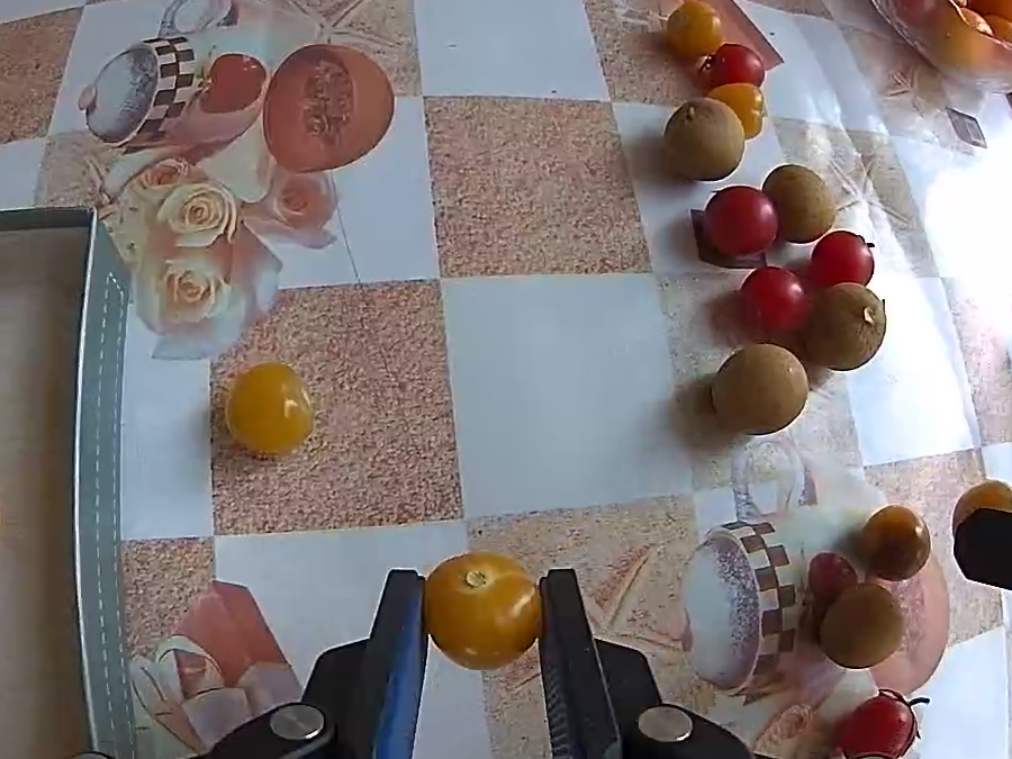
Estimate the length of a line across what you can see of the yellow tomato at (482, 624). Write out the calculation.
Real size ≈ 2.0 cm
Edges: (482, 551), (482, 670)
Size in the image = 670 - 551 = 119 px
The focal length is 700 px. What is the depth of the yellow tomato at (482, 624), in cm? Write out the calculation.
Distance from the camera = focal length × real size / size in the image = 700 × 2.0 / 119 = 11.8 cm
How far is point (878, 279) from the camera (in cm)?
21.6
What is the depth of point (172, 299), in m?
0.177
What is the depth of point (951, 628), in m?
0.188
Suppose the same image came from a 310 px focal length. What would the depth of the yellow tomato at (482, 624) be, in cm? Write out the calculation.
Distance from the camera = focal length × real size / size in the image = 310 × 2.0 / 119 = 5.2 cm
